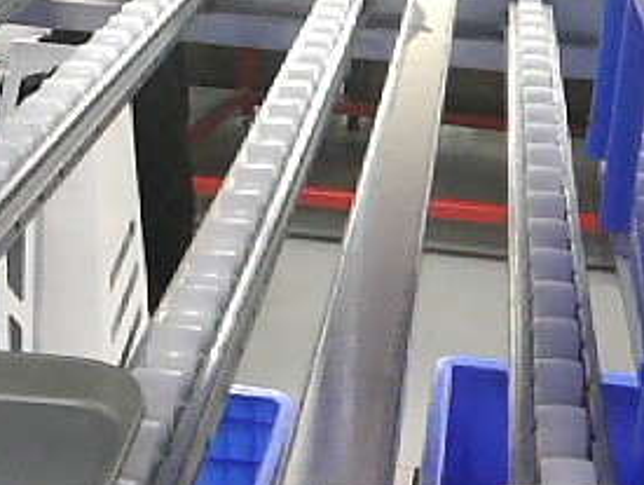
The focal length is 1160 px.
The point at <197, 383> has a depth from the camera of 50.0 centimetres.
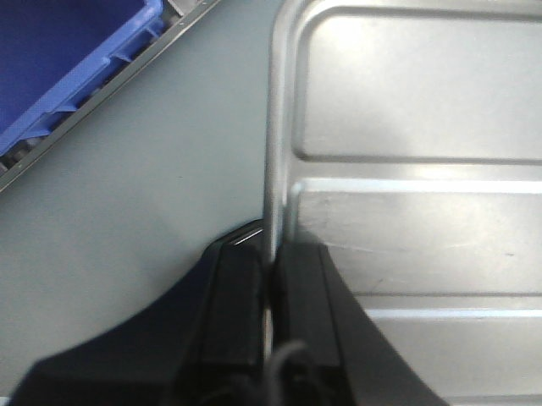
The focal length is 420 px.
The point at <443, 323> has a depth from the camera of 13.6 centimetres.
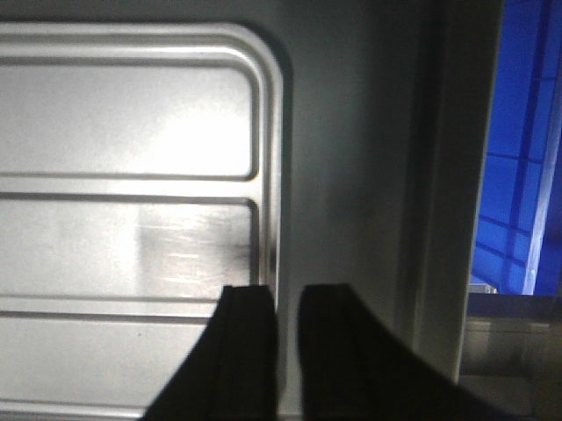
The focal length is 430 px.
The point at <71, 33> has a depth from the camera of 14.2 centimetres.
